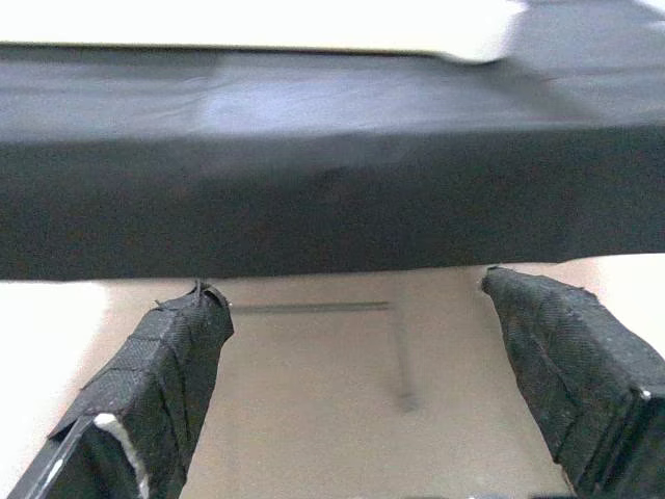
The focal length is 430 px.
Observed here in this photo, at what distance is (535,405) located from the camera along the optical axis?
8.4 centimetres

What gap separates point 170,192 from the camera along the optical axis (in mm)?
266

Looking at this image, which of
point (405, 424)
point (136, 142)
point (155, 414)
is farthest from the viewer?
point (405, 424)

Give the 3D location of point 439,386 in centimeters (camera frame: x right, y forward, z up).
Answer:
(20.9, 85.6, -27.6)

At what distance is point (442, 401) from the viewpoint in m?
0.838

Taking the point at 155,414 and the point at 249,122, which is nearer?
the point at 155,414

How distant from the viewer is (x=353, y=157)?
0.251 meters

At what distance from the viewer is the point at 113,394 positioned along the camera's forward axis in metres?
0.063

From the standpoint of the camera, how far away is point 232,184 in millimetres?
260

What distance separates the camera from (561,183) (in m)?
0.262

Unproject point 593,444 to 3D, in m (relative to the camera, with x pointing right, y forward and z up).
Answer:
(0.042, 0.068, -0.031)

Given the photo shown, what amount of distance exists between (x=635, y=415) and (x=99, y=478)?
0.258ft

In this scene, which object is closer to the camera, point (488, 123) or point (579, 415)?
point (579, 415)

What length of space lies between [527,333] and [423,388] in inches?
32.37

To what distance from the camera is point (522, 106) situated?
0.279 meters

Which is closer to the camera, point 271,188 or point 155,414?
point 155,414

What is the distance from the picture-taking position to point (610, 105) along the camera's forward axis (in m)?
0.286

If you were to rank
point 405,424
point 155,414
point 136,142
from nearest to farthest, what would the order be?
point 155,414, point 136,142, point 405,424

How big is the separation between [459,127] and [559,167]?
66 millimetres

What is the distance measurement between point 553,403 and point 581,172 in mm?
225

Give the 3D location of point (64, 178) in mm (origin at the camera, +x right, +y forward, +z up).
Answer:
(-169, 263, 45)

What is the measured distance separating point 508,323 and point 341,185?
0.580 ft

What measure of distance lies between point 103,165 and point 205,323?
0.215 metres
